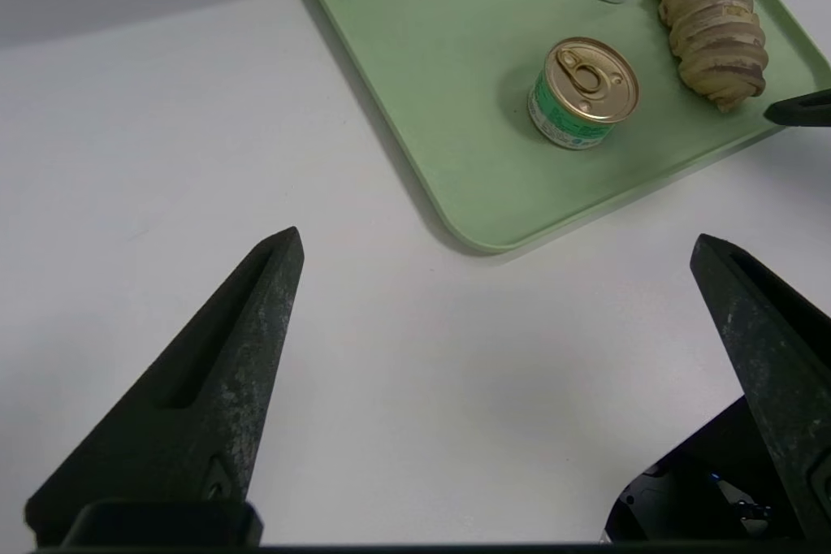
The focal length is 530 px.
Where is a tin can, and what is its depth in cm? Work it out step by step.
Position in the image: (585, 93)
Edge pixels: (541, 131), (618, 54)
Span in pixels = √((618 - 541)² + (131 - 54)²) = 109 px
Real span ≈ 7.2 cm
Distance from the camera = focal length · real span / span in pixels = 530 · 7.2 / 109 = 35.0 cm
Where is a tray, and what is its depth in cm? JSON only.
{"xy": [451, 31], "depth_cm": 36.0}
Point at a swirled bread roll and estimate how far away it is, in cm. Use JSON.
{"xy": [707, 15], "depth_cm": 37.6}
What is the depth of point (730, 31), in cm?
36.9
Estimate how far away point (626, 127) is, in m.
0.369
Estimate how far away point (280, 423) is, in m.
0.252
